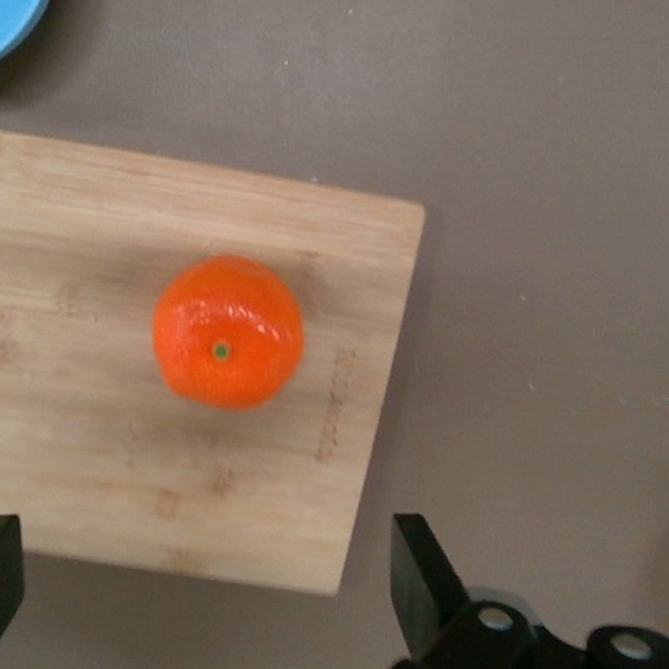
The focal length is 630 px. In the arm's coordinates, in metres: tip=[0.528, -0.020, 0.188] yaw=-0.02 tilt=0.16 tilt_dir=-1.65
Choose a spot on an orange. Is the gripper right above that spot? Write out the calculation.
Orange: pixel (227, 317)
Where the gripper would land: (226, 361)
Offset right in the image ≈ 0.001 m
Offset up in the image ≈ 0.019 m
Image right, in the arm's axes = (cos(yaw), sin(yaw)) = (cos(-0.02), sin(-0.02)) = (1.000, -0.020)
Image up, in the arm's axes = (-sin(yaw), cos(yaw)) = (0.020, 1.000)
Move = offset right × image right + offset up × image up = 0.001 × (1.000, -0.020) + 0.019 × (0.020, 1.000) = (0.001, 0.019) m
Goal = tip + move = (0.528, -0.020) + (0.001, 0.019) = (0.529, -0.001) m
Length of the move = √(0.001² + 0.019²) = 0.019 m
Lined up (within 0.02 m)? 0.019 < 0.02, so yes
